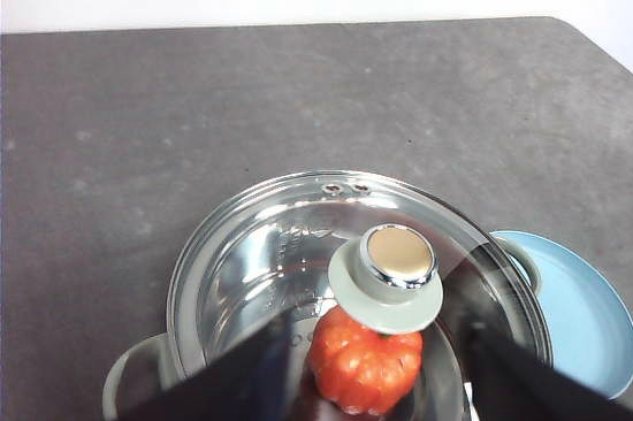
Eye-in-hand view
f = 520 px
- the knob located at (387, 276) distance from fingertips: 15 cm
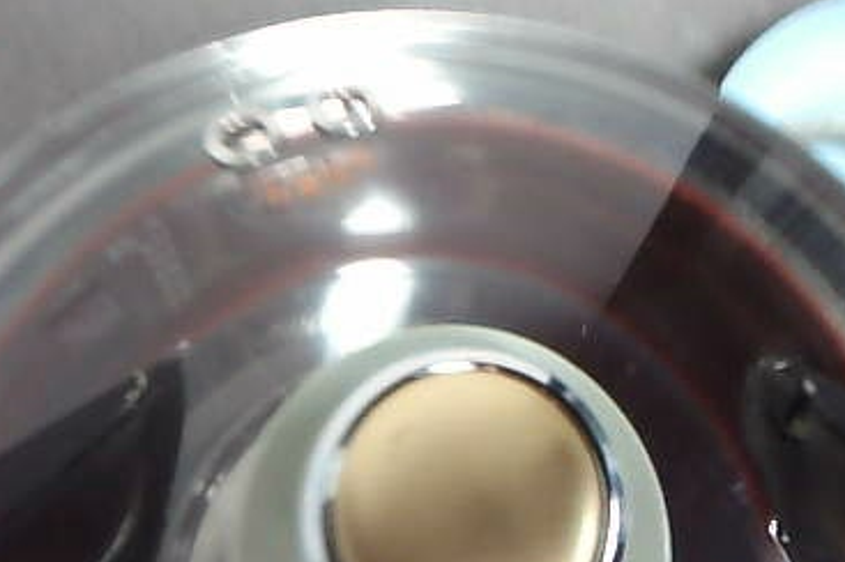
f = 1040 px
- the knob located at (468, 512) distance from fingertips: 3 cm
